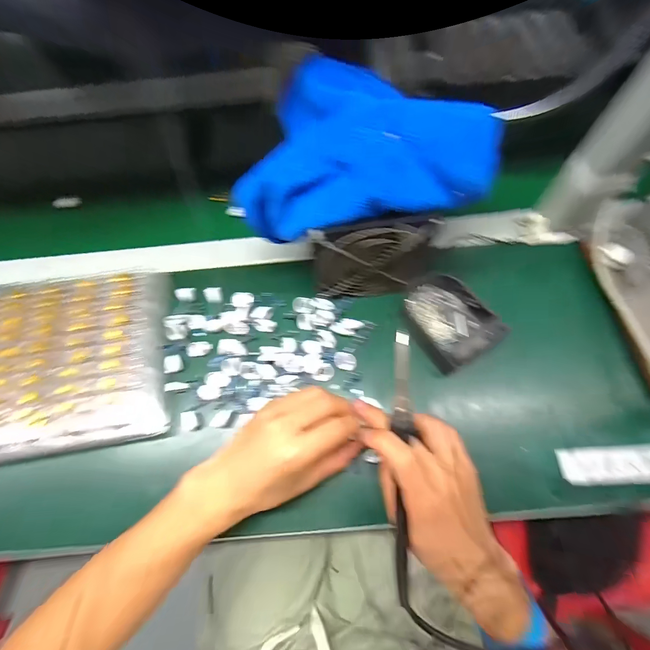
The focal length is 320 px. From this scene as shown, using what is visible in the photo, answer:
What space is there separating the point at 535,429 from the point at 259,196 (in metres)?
0.446

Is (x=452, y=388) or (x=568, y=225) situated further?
(x=452, y=388)

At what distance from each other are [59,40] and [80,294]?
0.943 m

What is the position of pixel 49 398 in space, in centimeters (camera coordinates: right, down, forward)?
(-27.4, 7.3, 31.6)

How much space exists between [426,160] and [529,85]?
15.94 inches

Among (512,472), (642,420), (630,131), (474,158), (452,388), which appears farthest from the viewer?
(452,388)

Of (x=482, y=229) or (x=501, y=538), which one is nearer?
(x=482, y=229)

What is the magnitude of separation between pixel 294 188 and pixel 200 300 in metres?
0.191

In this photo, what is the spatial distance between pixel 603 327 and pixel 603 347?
0.075ft

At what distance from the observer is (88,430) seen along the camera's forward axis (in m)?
0.310

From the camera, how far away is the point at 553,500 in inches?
15.31

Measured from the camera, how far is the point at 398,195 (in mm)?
255

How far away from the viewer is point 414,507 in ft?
0.784

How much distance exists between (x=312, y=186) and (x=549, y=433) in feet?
1.377

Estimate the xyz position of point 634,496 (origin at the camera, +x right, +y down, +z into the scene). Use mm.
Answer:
(309, 172, 317)

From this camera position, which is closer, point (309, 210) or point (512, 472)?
point (309, 210)

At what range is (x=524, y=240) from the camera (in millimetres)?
391

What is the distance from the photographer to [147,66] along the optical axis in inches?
39.47

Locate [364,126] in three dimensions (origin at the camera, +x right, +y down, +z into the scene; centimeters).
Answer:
(2.9, -14.7, 23.5)

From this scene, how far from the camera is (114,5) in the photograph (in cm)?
88.6

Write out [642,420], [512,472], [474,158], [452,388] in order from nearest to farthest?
[474,158], [642,420], [512,472], [452,388]

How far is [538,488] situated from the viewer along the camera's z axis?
0.405 m

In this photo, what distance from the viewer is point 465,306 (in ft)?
1.176
